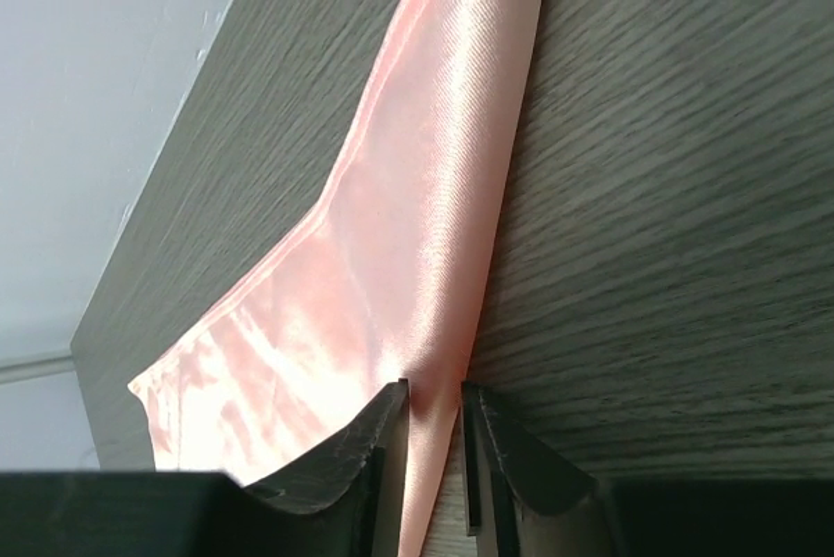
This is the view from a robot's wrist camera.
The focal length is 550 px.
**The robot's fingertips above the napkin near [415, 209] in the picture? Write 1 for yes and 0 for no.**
0

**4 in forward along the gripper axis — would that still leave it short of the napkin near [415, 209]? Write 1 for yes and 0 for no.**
0

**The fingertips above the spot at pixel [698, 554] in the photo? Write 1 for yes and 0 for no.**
1

